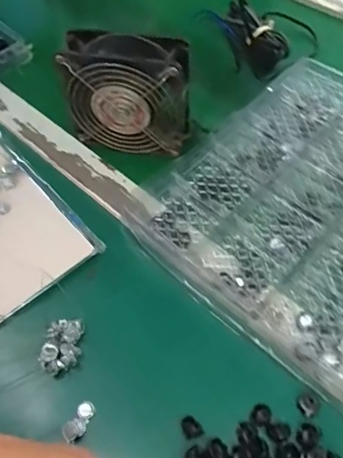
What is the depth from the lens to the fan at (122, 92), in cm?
44.8
